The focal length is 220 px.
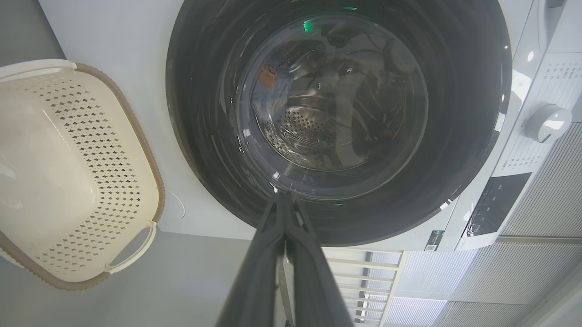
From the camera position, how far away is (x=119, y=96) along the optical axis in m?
0.34

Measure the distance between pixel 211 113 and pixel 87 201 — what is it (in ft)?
1.03

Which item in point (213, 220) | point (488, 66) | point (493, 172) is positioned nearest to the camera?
point (488, 66)

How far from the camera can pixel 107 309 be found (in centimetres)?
43.8

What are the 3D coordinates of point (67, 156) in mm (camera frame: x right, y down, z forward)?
(-394, -5, 378)

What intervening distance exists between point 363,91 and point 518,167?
27.2 cm

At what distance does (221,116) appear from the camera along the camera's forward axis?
341 millimetres

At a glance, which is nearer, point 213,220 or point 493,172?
point 493,172

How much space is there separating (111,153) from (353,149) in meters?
0.43

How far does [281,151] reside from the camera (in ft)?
1.36

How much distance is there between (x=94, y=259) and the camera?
338mm

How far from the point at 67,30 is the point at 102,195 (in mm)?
292

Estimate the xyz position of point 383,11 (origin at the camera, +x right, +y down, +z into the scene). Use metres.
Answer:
(0.110, -0.176, 0.257)

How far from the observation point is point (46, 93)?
311 mm

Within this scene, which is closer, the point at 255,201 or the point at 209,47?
the point at 209,47

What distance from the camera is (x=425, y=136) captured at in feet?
1.08

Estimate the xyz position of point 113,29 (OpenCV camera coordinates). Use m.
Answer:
(-0.263, -0.194, 0.318)

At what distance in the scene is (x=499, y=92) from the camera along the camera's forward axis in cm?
24.1

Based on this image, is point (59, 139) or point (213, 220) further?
point (213, 220)

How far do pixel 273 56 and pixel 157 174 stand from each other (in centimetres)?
30.2

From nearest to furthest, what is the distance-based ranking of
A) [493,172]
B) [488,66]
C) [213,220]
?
1. [488,66]
2. [493,172]
3. [213,220]

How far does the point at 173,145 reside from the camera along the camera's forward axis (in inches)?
16.12

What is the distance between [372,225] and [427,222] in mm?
118
